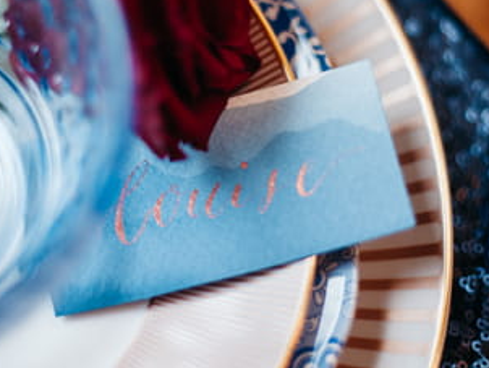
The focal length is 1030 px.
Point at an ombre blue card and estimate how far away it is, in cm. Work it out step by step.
Pixel: (250, 195)
Opposite edges: (55, 295), (386, 127)
Size in pixels = √((386 − 55)² + (295 − 127)²) = 371 px
Actual size ≈ 9.2 cm
Depth = focal length × actual size / size in pixels = 1030 × 9.2 / 371 = 25.5 cm
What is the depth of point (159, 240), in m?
0.26
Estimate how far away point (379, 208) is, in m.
0.25
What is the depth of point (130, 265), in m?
0.25
